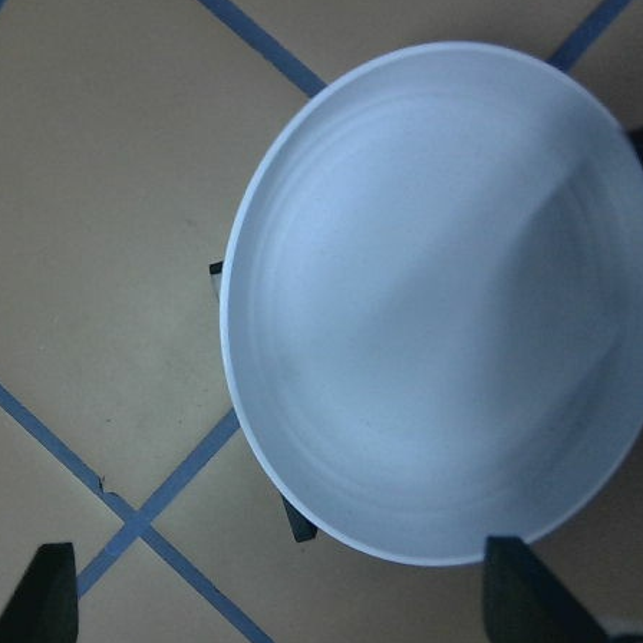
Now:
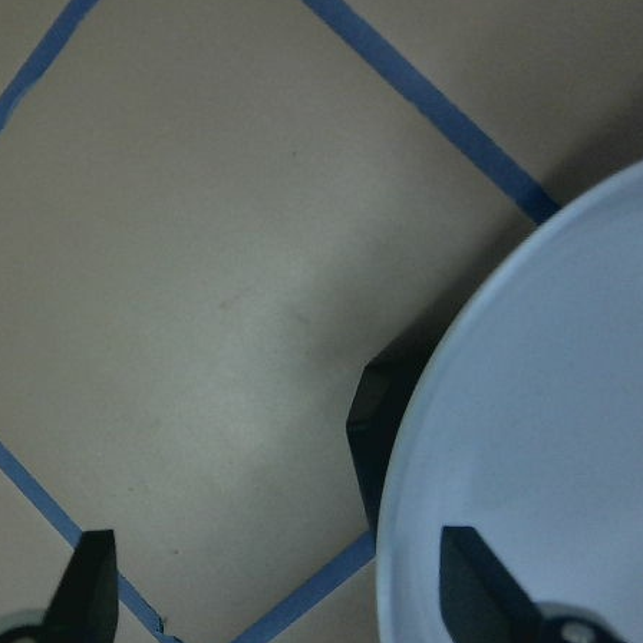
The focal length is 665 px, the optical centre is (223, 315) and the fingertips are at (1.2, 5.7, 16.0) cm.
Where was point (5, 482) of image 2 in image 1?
out of view
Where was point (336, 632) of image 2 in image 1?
[236, 470]
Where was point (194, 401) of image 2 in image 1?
[115, 298]
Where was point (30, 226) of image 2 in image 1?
out of view
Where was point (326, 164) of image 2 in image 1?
[202, 100]
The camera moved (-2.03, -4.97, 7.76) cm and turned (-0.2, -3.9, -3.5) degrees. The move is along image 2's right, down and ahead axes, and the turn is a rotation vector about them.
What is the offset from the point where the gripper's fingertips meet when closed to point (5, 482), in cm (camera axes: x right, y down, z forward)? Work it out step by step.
In image 1: out of view, so can't triangulate
Depth by eye ≈ 30.8 cm
Right of the camera = (x − centre x) × depth ÷ focal length = (5 − 223) × 30.8 ÷ 665 = -10.1 cm
Down from the camera = (y − centre y) × depth ÷ focal length = (482 − 315) × 30.8 ÷ 665 = 7.7 cm
Offset = (right, down, depth) − fingertips = (-10.1, 7.7, 30.8) − (1.2, 5.7, 16.0) = (-11.3, 2.0, 14.8) cm
Is that point where the fingertips would close? no
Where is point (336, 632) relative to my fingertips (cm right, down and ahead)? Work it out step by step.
In image 1: (236, 470)
Lens distortion: small
Corrected for the turn = (236, 470) rotated by (0.2, 3.9, 3.5) degrees = (272, 470)
Disparity in y = 470 − 632 = -162 px
Pixels from centre = 470 − 315 = 155 px
Depth = (focal length × move down − pixels from centre × move ahead) ÷ disparity = (665 × (-4.97) − 155 × 7.76) ÷ (-162) = (-3305.05 − 1202.8) ÷ (-162) = -4507.85 ÷ (-162) = 27.8 cm
Right of the camera = (x − centre x) × depth ÷ focal length = (336 − 223) × 27.8 ÷ 665 = 4.7 cm
Down from the camera = (y − centre y) × depth ÷ focal length = (632 − 315) × 27.8 ÷ 665 = 13.3 cm
Offset = (right, down, depth) − fingertips = (4.7, 13.3, 27.8) − (1.2, 5.7, 16.0) = (3.5, 7.6, 11.8) cm
Is that point where the fingertips would close? no
